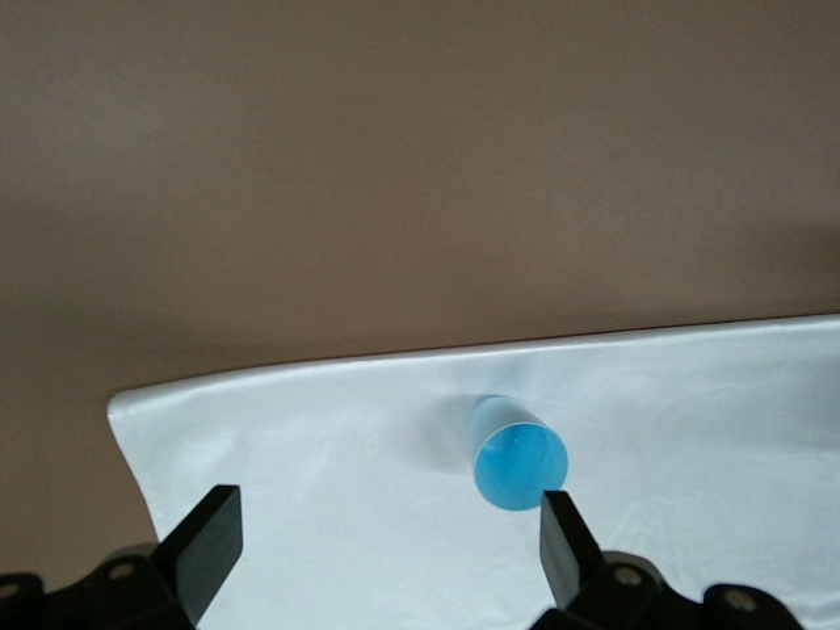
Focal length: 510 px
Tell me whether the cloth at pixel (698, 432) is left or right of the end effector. right
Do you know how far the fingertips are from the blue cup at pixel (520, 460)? about 30.9 centimeters
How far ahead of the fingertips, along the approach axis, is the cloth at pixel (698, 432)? about 32.2 centimeters
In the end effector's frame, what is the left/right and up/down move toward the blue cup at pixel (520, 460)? 9.5 centimeters to the right / 8.6 centimeters down
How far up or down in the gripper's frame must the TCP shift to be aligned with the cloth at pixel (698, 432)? 7.5 centimeters down
